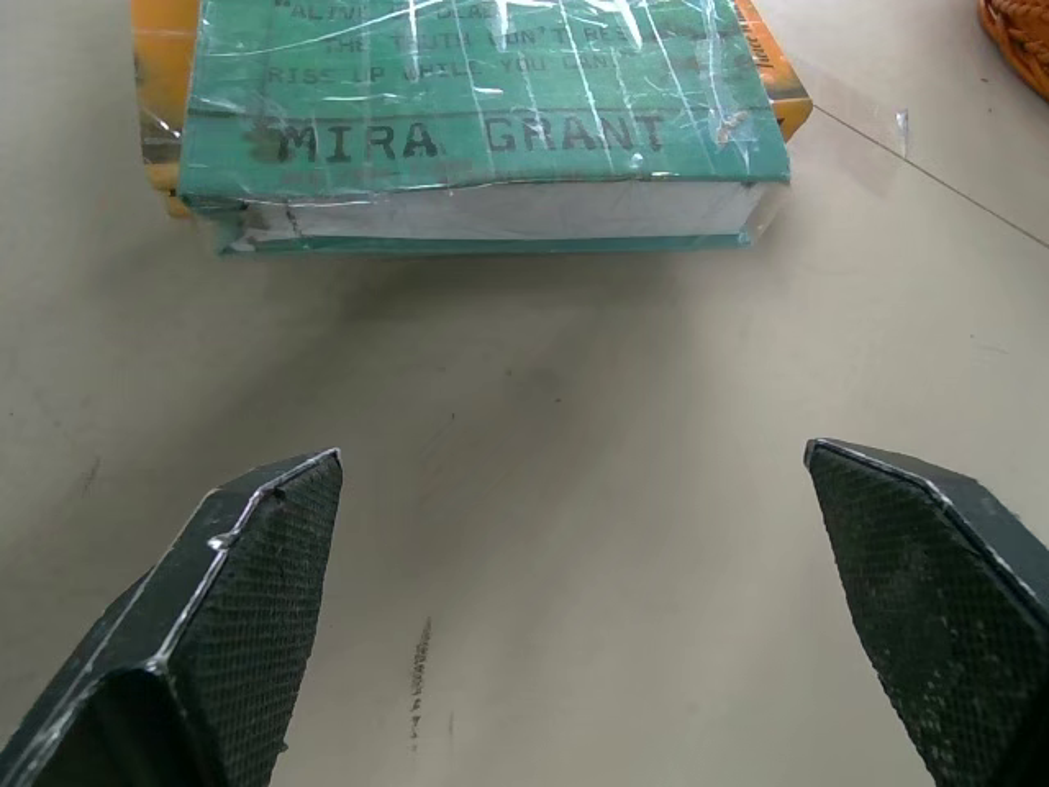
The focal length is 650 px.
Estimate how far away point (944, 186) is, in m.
0.240
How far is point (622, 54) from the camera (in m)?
0.170
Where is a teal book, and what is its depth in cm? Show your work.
Location: (456, 127)
Edge pixels: (186, 126), (776, 126)
Apparent size = 776 - 186 = 590 px
Physical size: about 14.4 cm
Distance from the camera = focal length * physical size / apparent size = 650 * 14.4 / 590 = 15.9 cm
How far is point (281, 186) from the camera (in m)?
0.139
